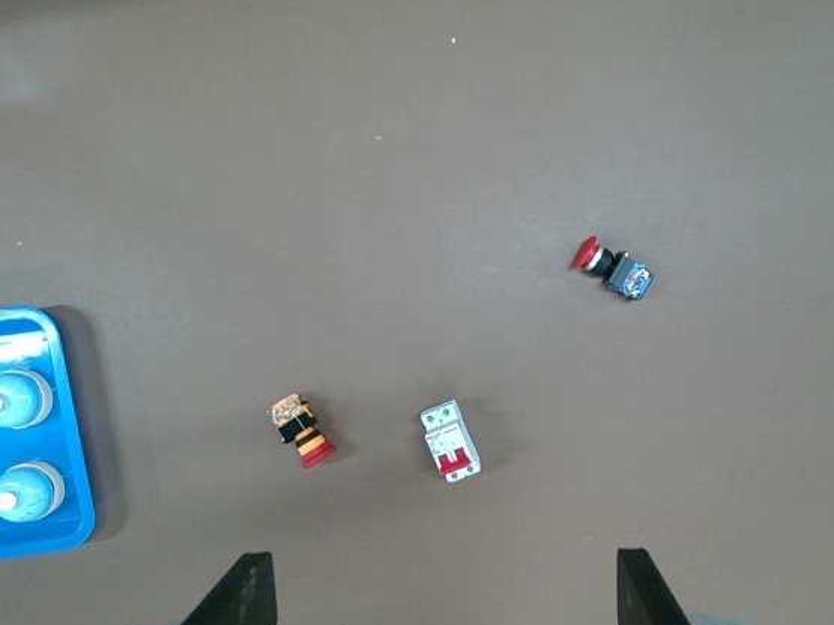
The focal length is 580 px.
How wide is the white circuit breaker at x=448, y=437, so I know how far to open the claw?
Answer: ~41 mm.
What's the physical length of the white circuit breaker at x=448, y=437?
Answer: ~75 mm.
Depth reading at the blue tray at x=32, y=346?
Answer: ~626 mm.
